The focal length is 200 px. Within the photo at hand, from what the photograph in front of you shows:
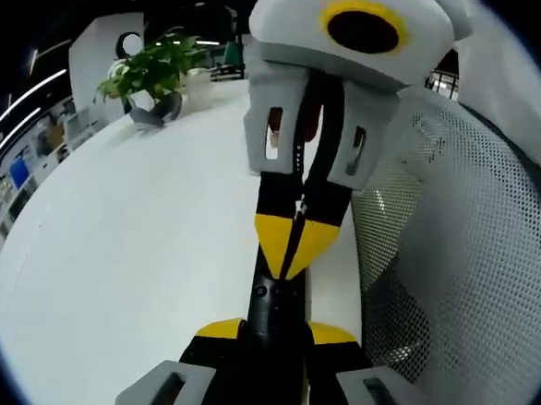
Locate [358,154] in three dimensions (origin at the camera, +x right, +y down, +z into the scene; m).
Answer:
(0.049, -0.028, 0.100)

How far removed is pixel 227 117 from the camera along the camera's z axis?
1.493 feet

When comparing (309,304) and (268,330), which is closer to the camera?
(268,330)

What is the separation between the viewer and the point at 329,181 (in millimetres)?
105

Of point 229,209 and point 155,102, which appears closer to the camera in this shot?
point 229,209

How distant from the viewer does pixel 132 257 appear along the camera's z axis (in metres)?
0.16

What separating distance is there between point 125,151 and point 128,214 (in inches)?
10.98

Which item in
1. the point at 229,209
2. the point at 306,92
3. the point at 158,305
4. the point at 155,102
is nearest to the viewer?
the point at 306,92

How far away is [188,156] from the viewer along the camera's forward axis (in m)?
0.30

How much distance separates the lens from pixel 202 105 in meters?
0.54

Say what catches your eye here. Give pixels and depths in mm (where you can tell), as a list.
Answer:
- white table (138, 254): 160 mm
- potted plant (157, 75)
- slim black remote control (273, 311): 111 mm

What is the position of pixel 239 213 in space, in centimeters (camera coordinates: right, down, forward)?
(-3.2, 1.1, 19.9)

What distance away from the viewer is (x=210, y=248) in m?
0.17

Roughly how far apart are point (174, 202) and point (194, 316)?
14.2cm

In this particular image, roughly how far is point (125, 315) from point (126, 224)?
11.7 cm

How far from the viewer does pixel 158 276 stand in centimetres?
14.3

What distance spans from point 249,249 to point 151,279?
95 millimetres

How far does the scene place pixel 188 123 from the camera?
0.45 m
